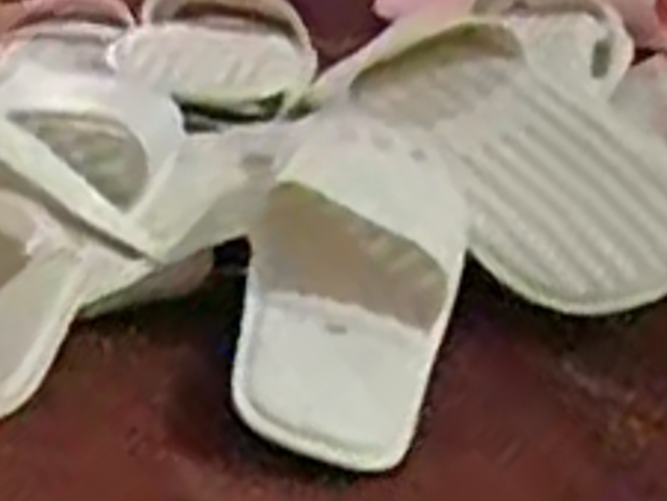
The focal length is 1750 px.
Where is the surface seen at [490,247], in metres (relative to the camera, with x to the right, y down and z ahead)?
(0.074, -0.001, 0.828)

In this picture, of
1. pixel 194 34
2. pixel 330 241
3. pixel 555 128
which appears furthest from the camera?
pixel 194 34

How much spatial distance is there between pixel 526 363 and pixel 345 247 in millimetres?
96

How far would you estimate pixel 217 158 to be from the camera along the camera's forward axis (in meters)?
0.847

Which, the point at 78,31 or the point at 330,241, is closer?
the point at 330,241

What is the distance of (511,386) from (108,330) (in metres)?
0.177

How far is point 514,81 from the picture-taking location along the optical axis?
0.921 meters

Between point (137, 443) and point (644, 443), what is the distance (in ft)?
0.692

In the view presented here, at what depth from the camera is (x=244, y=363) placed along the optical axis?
0.729 m

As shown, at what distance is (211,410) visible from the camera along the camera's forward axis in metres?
0.716

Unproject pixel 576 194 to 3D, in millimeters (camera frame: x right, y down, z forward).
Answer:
(117, -27, 841)

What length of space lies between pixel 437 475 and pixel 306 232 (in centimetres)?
13.4

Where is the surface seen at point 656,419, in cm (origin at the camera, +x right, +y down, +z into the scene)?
(13.7, 7.2, 74.2)

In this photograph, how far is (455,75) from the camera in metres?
0.925

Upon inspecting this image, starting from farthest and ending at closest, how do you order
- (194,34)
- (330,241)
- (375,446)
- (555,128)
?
1. (194,34)
2. (555,128)
3. (330,241)
4. (375,446)

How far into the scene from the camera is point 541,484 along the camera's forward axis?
27.91 inches

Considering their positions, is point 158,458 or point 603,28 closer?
point 158,458

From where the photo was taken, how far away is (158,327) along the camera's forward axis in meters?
0.761

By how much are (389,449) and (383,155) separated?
7.62 inches

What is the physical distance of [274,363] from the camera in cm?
72.3

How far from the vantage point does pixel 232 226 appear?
0.786 meters

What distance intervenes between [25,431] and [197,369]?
0.250ft

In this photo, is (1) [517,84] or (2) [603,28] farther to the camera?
(2) [603,28]
